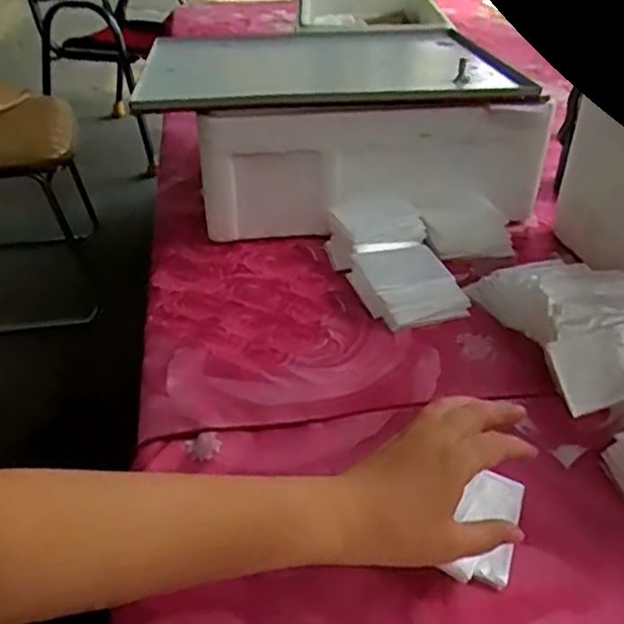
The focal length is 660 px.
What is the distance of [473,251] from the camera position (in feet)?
2.351

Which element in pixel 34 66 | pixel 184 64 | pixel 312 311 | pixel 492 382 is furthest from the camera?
pixel 34 66

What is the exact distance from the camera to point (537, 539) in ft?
1.418

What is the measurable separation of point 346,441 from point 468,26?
1333mm

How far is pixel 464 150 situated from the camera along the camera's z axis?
0.777 meters

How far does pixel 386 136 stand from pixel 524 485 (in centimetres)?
40.8

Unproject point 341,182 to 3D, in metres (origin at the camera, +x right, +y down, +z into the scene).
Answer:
(0.033, -0.144, 0.735)

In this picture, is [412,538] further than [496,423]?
No

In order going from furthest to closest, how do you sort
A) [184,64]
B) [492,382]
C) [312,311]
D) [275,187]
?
[184,64] > [275,187] > [312,311] > [492,382]

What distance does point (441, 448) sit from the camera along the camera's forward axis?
36.7 cm

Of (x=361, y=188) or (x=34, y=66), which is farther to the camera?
(x=34, y=66)

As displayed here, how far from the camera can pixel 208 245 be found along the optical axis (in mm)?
746

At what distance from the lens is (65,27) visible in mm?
1924

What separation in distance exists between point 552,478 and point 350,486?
7.75 inches

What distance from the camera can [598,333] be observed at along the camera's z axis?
0.548 m

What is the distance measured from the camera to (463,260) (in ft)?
2.343

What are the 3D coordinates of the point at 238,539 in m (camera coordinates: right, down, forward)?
(-0.036, 0.112, 0.325)

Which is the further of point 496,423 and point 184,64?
point 184,64

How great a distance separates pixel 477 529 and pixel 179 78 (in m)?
0.640

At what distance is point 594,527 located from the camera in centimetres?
44.4

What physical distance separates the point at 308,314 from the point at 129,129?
1.641 meters

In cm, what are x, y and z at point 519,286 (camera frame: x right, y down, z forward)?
(19.4, -2.4, 61.9)

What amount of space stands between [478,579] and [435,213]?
422 millimetres
